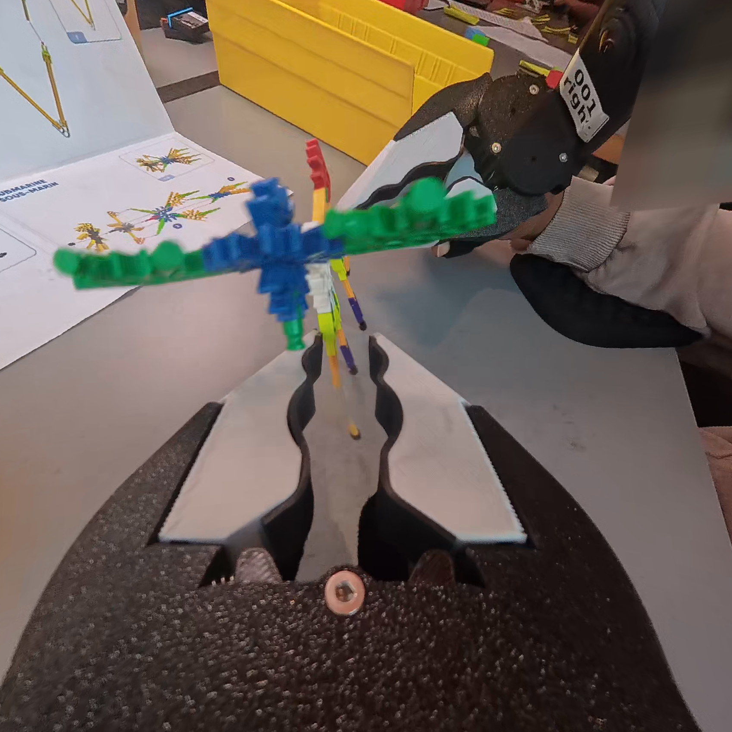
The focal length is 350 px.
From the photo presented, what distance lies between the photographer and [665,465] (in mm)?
242

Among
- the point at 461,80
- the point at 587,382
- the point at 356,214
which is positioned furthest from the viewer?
the point at 461,80

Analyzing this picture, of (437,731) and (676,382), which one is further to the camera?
(676,382)

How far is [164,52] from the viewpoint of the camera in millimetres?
470

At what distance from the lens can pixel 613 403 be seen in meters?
0.27

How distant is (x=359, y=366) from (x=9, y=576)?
0.19 m

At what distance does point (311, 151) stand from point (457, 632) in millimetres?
164

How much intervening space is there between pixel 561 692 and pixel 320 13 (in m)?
0.73

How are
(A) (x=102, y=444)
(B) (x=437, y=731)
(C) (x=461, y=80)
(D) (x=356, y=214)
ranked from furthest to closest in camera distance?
(C) (x=461, y=80) > (A) (x=102, y=444) > (D) (x=356, y=214) > (B) (x=437, y=731)

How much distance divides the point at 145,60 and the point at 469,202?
58.6cm

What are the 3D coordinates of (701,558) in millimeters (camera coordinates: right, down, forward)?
(192, 111, 205)

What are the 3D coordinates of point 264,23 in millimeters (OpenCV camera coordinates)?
(-108, -357, 365)

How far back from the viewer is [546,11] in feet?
8.12

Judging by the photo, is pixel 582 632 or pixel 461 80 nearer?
pixel 582 632

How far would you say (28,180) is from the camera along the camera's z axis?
25.6cm

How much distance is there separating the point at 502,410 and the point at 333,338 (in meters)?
0.14

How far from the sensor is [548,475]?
7.7cm

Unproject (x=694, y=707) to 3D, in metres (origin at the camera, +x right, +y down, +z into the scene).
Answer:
(0.146, 0.153, 0.158)

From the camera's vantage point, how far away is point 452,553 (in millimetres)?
63

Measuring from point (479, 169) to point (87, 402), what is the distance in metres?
0.27

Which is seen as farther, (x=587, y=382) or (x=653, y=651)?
(x=587, y=382)

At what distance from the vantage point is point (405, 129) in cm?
20.7

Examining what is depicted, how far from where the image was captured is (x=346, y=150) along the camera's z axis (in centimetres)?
40.9
